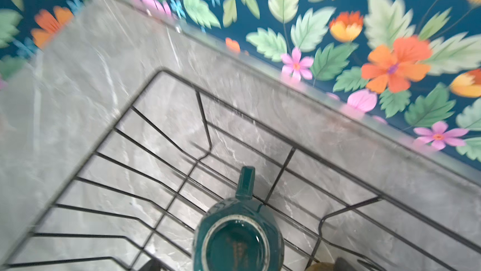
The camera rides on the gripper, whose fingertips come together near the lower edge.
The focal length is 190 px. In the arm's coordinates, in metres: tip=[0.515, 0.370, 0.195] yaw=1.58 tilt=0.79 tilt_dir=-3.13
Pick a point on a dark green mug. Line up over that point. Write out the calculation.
Dark green mug: at (237, 252)
Spot straight below the gripper: (243, 257)
Offset right in the image ≈ -0.004 m
Offset up in the image ≈ 0.002 m
Image right, in the arm's axes = (cos(yaw), sin(yaw)) = (cos(1.58), sin(1.58)) = (-0.009, 1.000)
Image up, in the arm's axes = (-sin(yaw), cos(yaw)) = (-1.000, -0.009)
Move = offset right × image right + offset up × image up = -0.004 × (-0.009, 1.000) + 0.002 × (-1.000, -0.009) = (-0.002, -0.004) m
Goal = tip + move = (0.515, 0.370) + (-0.002, -0.004) = (0.513, 0.366) m
Distance to move = √((-0.002)² + (-0.004)²) = 0.004 m
Lined up before moving (within 0.02 m)? 0.004 < 0.02, so yes
